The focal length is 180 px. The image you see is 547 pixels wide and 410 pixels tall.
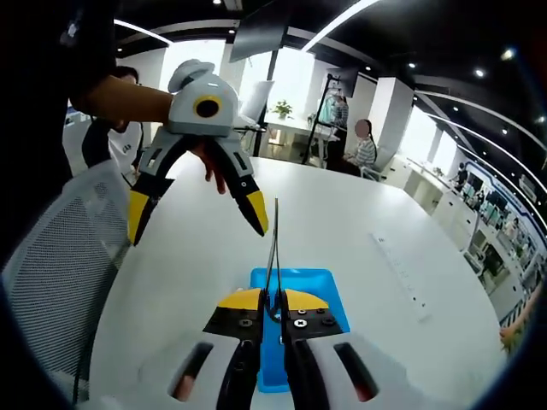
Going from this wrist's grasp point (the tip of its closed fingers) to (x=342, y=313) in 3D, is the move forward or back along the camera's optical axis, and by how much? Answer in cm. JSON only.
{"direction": "forward", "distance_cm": 7.4}

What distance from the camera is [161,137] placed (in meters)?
0.158

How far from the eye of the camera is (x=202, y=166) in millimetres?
594

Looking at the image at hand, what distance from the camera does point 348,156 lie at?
215.0 centimetres

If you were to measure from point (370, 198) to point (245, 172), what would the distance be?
0.637 m

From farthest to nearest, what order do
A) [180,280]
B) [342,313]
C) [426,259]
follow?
1. [426,259]
2. [180,280]
3. [342,313]

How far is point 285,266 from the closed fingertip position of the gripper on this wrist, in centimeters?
19.6

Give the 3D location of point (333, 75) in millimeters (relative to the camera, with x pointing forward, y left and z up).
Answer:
(1460, -629, 1425)

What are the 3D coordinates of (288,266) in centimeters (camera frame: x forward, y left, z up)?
(32.0, -2.5, -10.5)

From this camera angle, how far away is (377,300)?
276 millimetres

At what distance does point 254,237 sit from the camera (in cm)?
36.4

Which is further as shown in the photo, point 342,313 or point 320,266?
point 320,266

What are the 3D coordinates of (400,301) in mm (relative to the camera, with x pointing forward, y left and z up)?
(273, -264, -195)

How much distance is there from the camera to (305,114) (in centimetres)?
364.1

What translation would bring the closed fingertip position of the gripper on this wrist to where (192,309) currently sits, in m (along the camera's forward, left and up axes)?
(0.083, 0.120, -0.081)

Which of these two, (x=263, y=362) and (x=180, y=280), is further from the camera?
(x=180, y=280)

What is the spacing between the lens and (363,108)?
11.341 ft

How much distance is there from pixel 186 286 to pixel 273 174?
0.493 metres

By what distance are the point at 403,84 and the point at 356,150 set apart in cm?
284.0

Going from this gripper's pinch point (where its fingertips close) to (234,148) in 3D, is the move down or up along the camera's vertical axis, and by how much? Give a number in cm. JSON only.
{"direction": "up", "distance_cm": 13.5}

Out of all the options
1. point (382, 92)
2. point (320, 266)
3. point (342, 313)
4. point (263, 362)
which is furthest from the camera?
point (382, 92)

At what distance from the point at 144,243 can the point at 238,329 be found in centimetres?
31.4

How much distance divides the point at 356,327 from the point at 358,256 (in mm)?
180

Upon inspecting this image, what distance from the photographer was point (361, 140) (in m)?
1.920

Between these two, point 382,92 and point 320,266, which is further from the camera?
point 382,92

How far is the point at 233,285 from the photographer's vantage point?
10.24 inches

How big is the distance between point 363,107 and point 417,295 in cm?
450.5
